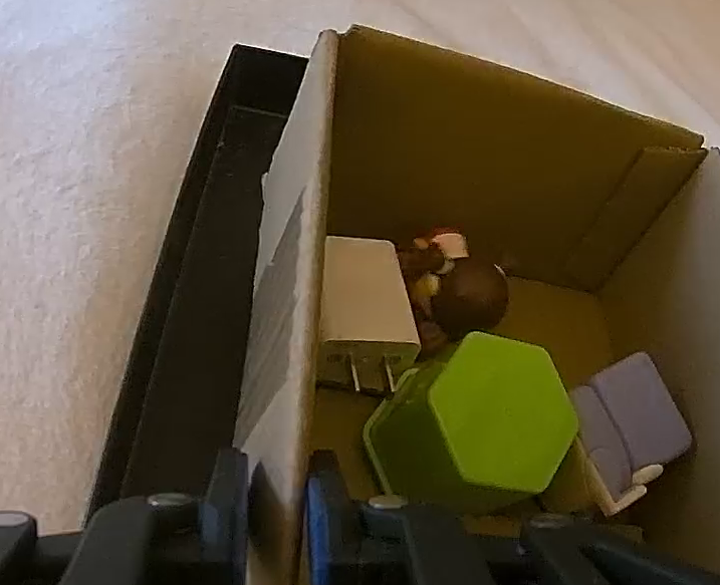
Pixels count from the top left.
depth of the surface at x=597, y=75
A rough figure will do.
About 503 mm
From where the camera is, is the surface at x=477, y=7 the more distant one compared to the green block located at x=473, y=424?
Yes
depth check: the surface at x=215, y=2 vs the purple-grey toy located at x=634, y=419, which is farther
The surface at x=215, y=2
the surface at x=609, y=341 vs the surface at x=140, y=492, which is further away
The surface at x=609, y=341
